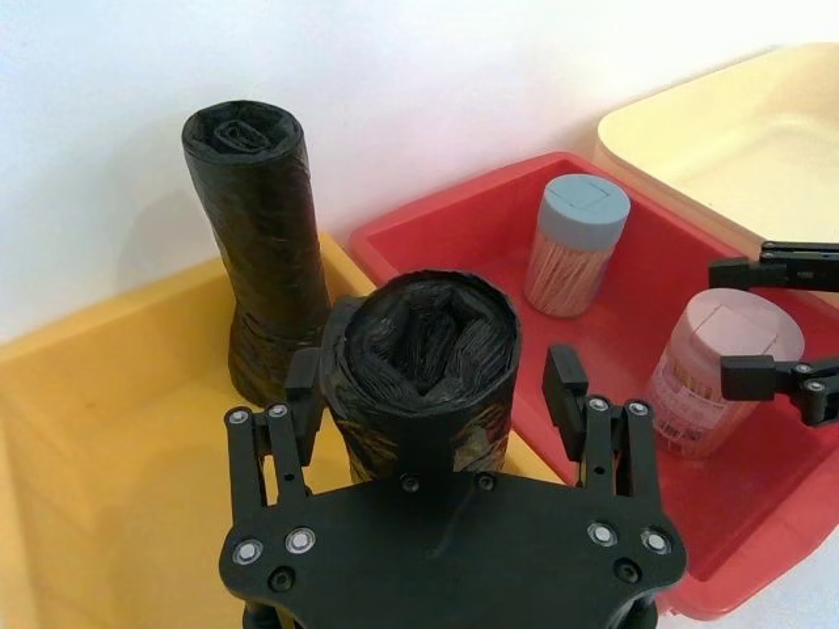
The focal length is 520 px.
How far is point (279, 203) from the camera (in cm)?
19.4
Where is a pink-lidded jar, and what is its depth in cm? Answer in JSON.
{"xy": [726, 321], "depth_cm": 23.5}
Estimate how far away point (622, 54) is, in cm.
37.2
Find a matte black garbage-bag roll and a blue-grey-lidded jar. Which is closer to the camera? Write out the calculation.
Matte black garbage-bag roll: at (243, 144), depth ≈ 18.7 cm
Blue-grey-lidded jar: at (584, 210), depth ≈ 29.6 cm
Depths: 18.7 < 29.6
Answer: matte black garbage-bag roll
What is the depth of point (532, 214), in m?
0.376
